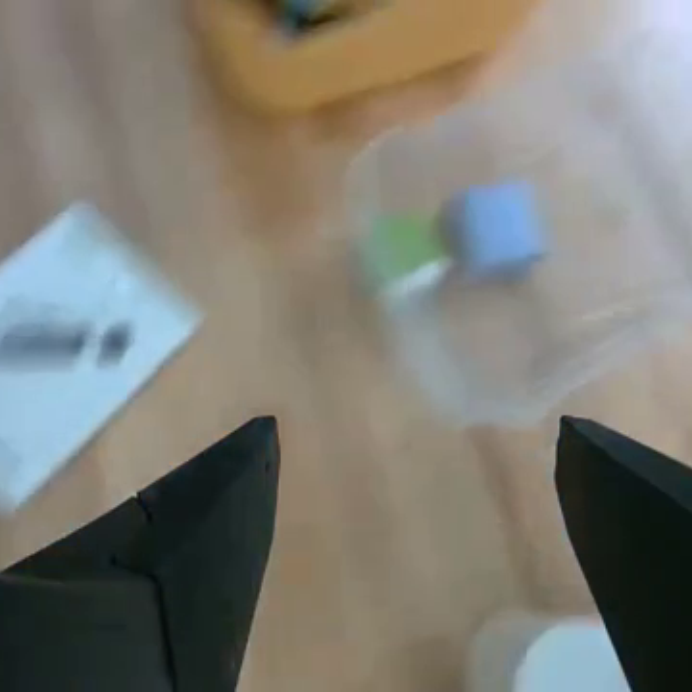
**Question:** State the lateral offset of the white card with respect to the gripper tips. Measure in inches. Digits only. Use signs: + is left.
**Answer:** 7

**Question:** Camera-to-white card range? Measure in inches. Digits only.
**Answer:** 11

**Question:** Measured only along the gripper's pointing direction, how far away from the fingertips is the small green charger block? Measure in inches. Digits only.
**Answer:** 8

